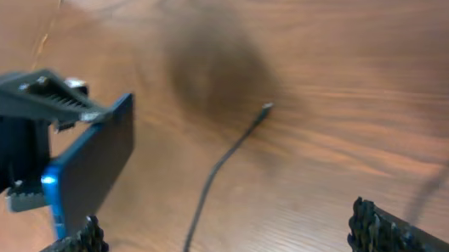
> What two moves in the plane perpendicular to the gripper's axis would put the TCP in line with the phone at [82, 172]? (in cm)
left 9.7, then down 3.3
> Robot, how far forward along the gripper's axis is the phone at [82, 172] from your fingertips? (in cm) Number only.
9.3
